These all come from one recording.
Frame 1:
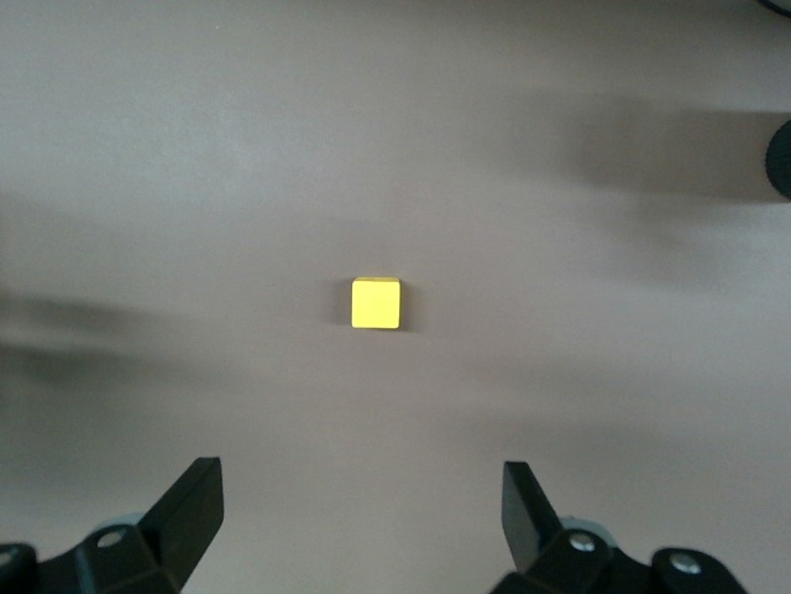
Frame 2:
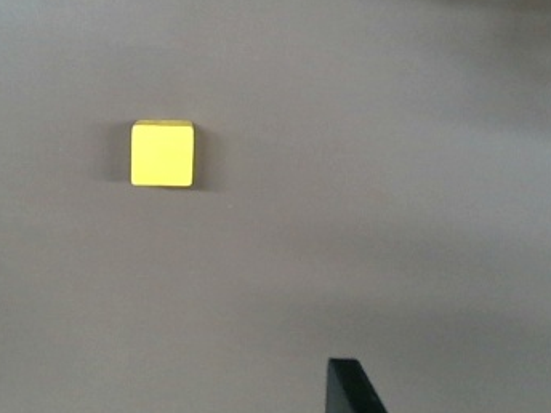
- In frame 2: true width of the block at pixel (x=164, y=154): 52 millimeters
